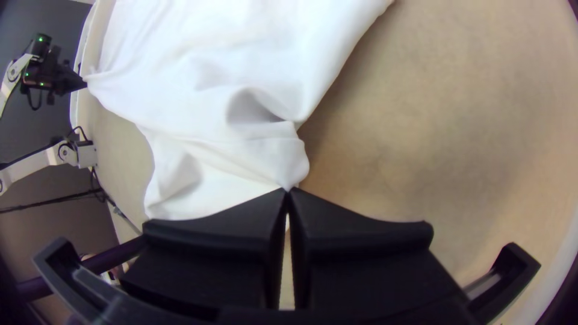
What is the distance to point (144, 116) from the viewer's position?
20.0cm

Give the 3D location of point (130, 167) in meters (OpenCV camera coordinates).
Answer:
(-0.258, 0.048, 0.260)

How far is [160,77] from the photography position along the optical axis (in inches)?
7.66

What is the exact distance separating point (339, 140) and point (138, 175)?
29.3cm

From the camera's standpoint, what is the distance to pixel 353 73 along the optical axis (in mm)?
132

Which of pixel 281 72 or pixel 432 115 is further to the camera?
pixel 281 72

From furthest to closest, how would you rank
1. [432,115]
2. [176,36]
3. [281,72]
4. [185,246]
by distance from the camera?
[176,36] → [281,72] → [432,115] → [185,246]

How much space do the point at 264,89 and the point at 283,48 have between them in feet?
0.12

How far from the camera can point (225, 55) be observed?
16.0cm

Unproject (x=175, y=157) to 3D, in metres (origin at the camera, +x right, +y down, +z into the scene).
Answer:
(-0.112, 0.020, 0.181)

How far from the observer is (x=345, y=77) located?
0.13 m

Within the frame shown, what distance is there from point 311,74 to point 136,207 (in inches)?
13.75

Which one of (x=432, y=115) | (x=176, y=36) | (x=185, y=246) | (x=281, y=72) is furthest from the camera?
(x=176, y=36)

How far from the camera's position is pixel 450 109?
0.356 ft

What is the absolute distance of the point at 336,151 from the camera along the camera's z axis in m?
0.14

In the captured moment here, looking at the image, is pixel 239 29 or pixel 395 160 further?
pixel 239 29

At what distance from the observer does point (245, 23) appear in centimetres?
15.1

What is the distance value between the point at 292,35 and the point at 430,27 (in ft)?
0.34

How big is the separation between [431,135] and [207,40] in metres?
0.20

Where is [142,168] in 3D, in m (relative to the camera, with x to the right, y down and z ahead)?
(-0.211, 0.044, 0.242)

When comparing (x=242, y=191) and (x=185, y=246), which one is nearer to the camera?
(x=185, y=246)

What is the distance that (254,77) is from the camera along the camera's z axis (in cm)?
15.1

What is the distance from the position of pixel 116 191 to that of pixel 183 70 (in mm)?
336
